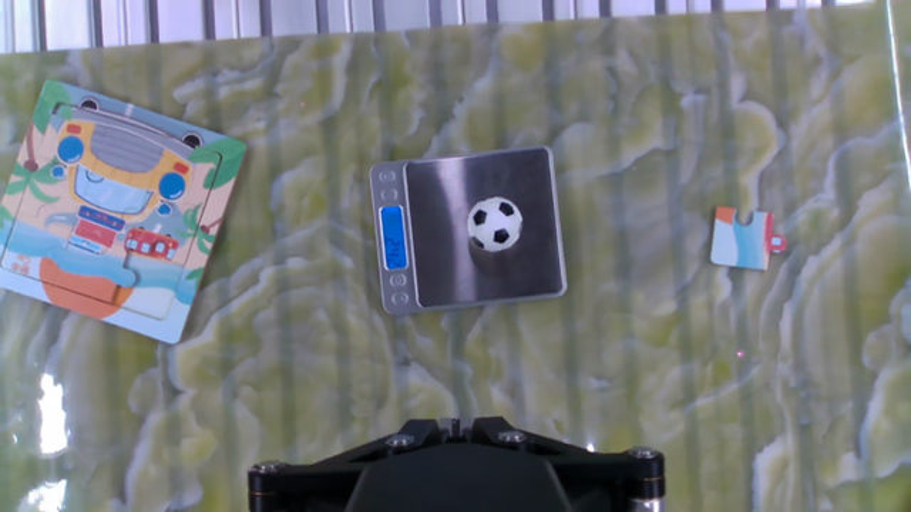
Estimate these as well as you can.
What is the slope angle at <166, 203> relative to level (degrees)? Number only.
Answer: 1
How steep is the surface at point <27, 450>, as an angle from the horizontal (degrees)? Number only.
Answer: 0
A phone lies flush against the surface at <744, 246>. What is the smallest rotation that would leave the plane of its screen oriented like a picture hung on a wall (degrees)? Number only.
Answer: 89
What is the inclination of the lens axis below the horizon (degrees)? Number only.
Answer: 88
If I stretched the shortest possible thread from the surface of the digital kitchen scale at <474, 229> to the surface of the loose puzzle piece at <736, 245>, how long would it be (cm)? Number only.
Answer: 11
